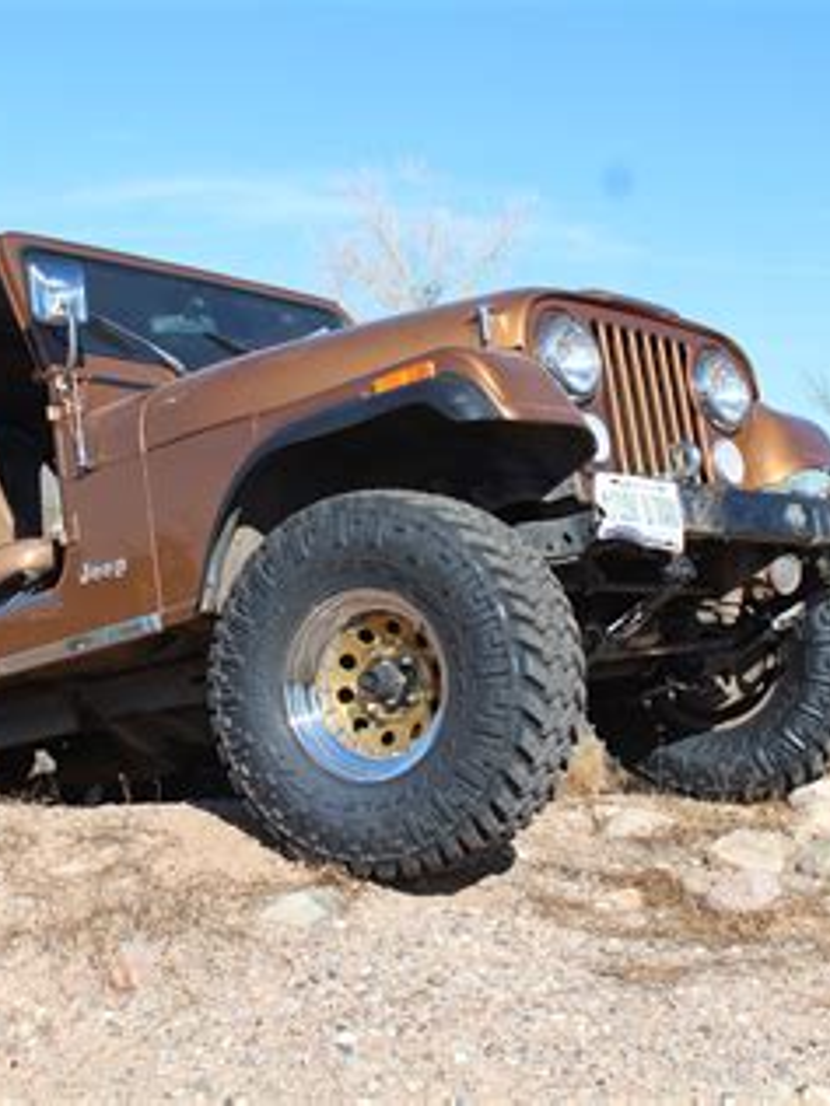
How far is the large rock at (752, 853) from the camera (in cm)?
522.7
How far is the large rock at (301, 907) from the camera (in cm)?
437.3
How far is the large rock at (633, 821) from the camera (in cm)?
567.6
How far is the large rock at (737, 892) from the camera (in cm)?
474.4
